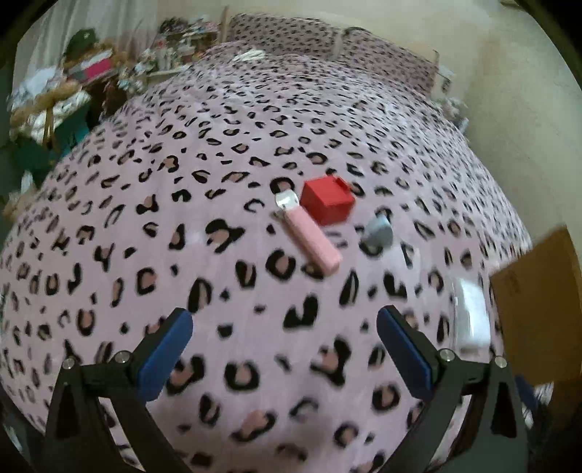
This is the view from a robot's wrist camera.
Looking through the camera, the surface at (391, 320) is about 9.2 centimetres away.
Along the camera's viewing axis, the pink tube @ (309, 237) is 23.6 centimetres out.
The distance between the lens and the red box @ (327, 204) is 24.7 centimetres.
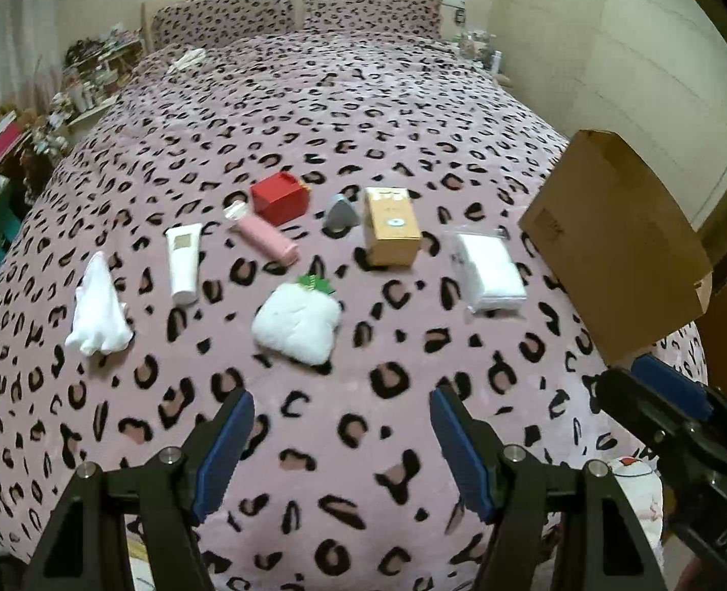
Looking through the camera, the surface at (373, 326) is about 29.6 centimetres away.
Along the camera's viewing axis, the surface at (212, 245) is 32.9 centimetres out.
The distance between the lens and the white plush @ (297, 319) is 26.1 centimetres.
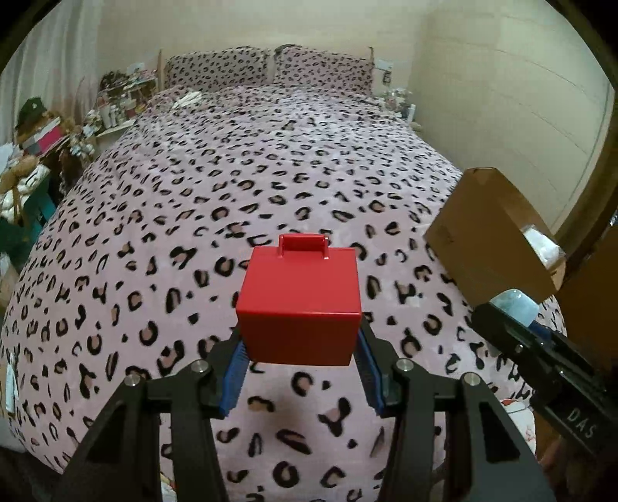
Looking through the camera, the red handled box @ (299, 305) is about 8.7 centimetres away.
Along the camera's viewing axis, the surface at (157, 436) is 5.2 centimetres out.
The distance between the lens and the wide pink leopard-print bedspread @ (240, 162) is 52.6 centimetres.
